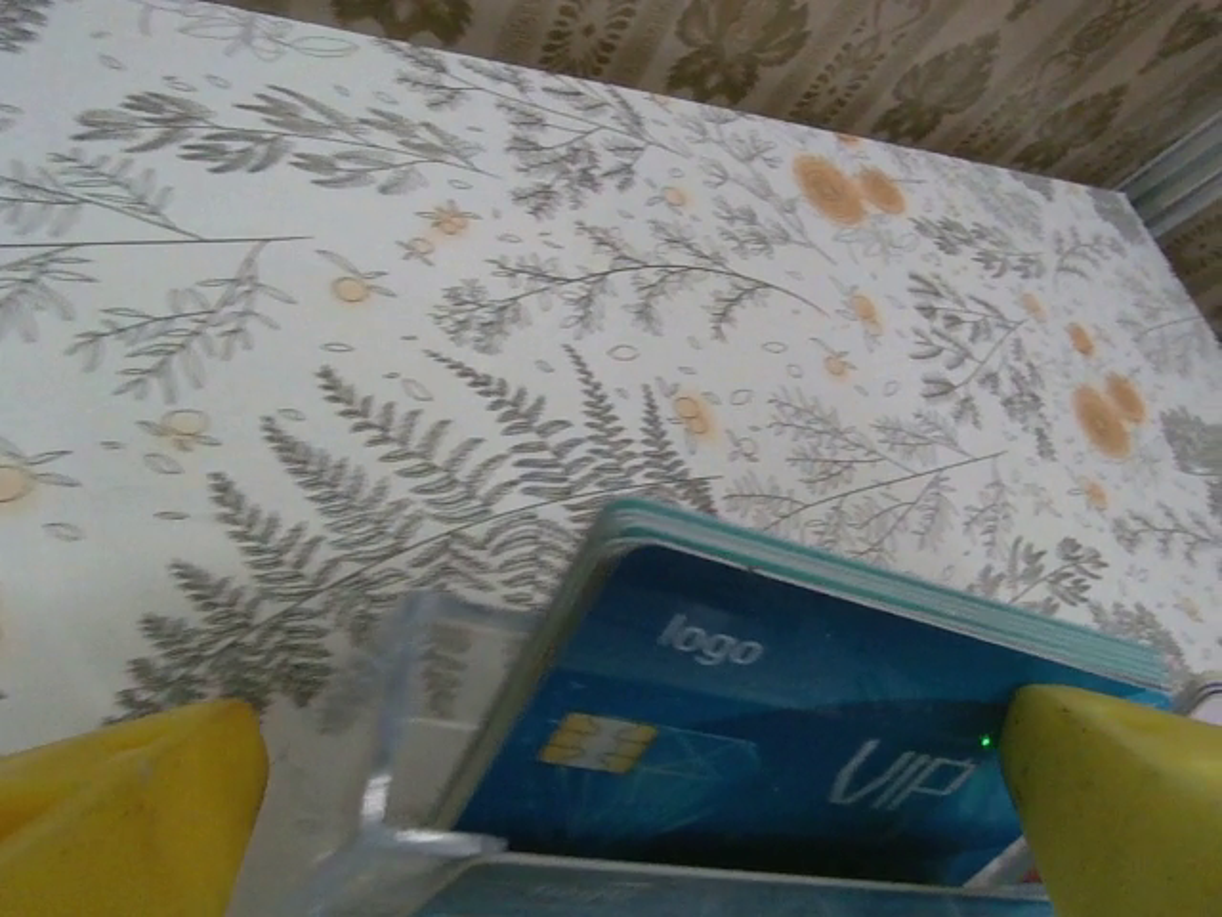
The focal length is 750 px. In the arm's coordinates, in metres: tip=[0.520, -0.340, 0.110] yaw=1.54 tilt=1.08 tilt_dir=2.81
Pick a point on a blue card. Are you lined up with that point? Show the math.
Blue card: pixel (732, 717)
Spot straight below the gripper: (631, 731)
Error right in the picture ≈ 0.004 m
Error up in the picture ≈ -0.002 m
Picture right, in the arm's axes = (cos(yaw), sin(yaw)) = (cos(1.54), sin(1.54)) = (0.031, 1.000)
Picture up, in the arm's axes = (-sin(yaw), cos(yaw)) = (-1.000, 0.031)
Move = error right × picture right + error up × picture up = 0.004 × (0.031, 1.000) + (-0.002) × (-1.000, 0.031) = (0.002, 0.004) m
Goal = tip + move = (0.520, -0.340) + (0.002, 0.004) = (0.522, -0.336) m
Length of the move = √(0.002² + 0.004²) = 0.004 m
Lined up (within 0.02 m)? 0.004 < 0.02, so yes
